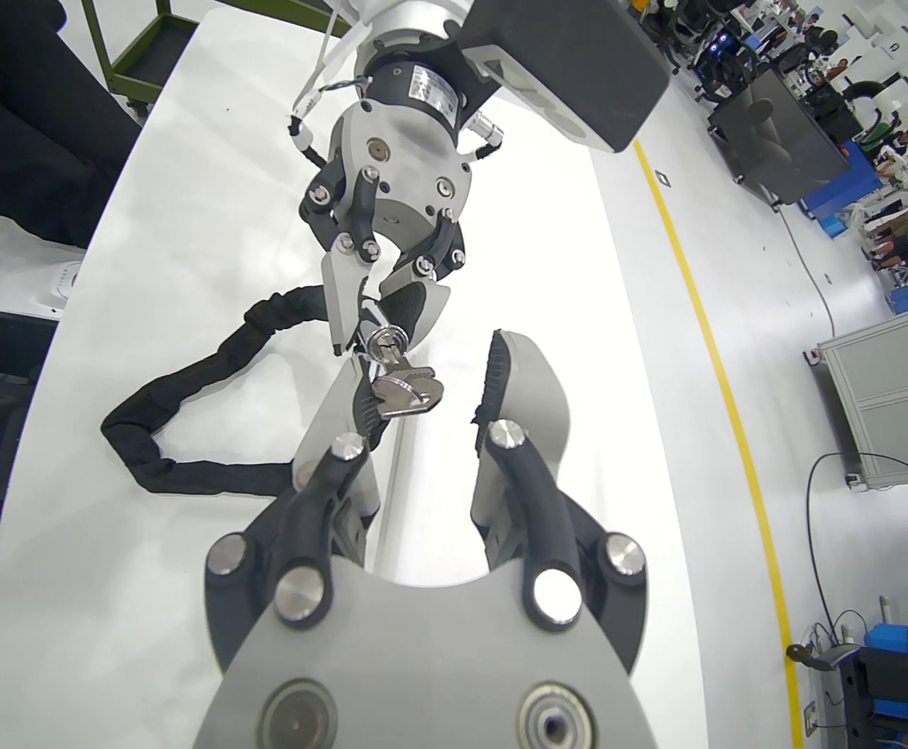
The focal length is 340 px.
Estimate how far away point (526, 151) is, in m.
0.52
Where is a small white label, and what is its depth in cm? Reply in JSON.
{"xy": [427, 86], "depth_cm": 17.4}
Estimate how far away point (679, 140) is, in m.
2.71
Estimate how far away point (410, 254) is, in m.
0.20
